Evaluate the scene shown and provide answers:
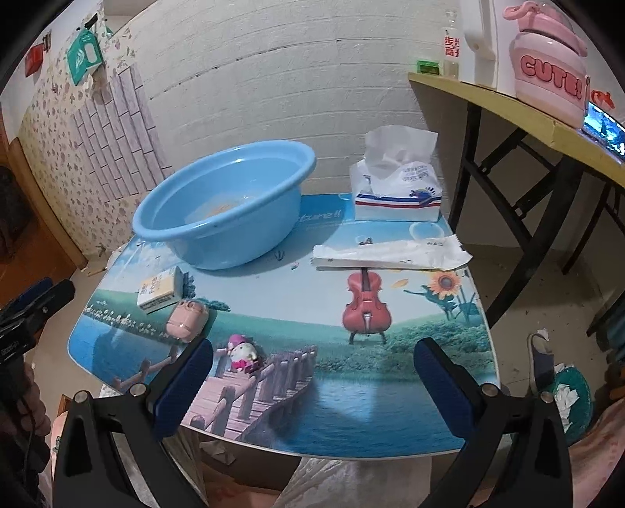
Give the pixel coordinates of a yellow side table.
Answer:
(518, 113)

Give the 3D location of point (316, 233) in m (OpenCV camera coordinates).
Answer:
(0.004, -0.045, 0.313)

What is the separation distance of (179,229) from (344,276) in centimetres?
17.2

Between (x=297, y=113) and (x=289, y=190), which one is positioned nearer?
(x=289, y=190)

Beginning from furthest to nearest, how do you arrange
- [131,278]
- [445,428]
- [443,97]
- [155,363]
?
[443,97] → [131,278] → [155,363] → [445,428]

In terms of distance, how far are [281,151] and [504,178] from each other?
77.3 centimetres

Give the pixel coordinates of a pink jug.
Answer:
(549,66)

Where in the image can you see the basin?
[222, 210]

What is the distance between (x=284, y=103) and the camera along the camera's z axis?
59.4cm

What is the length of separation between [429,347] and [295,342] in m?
0.137

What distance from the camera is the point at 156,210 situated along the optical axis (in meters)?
0.287

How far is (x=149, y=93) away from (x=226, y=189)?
2.258ft

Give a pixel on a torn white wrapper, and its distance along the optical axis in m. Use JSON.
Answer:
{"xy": [391, 255], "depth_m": 0.247}

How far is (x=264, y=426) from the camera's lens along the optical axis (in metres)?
0.155

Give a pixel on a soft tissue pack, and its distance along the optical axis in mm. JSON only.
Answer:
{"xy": [396, 191], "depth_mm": 288}

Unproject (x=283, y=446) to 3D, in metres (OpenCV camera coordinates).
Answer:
(-0.022, 0.134, 0.142)

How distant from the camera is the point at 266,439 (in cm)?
14.7

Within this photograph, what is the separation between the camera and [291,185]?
21.7 cm

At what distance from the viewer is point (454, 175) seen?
2.206ft

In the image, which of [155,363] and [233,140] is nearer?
[155,363]

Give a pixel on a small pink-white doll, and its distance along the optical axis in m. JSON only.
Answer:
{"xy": [242, 353], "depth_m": 0.185}

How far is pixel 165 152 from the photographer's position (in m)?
0.738

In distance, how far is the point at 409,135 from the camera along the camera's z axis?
25.2cm
